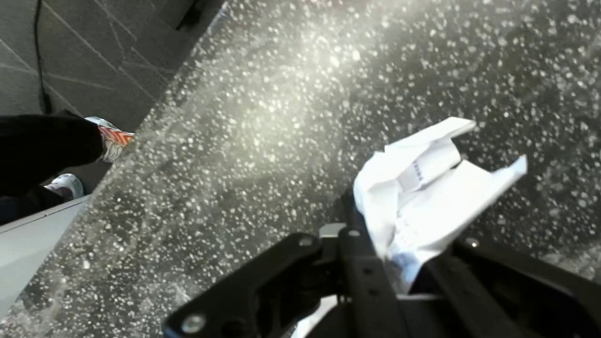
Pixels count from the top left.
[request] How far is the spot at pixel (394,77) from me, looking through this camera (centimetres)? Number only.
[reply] 15.4
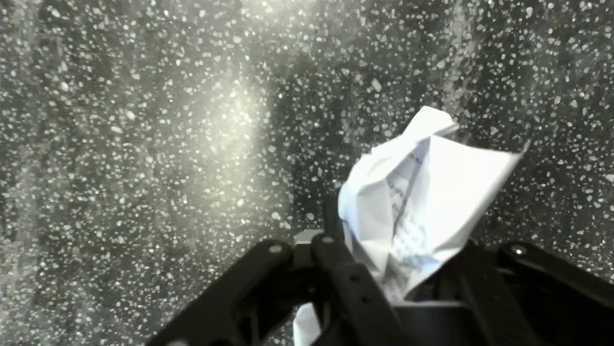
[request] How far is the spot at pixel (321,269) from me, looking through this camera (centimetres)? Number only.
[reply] 10.5
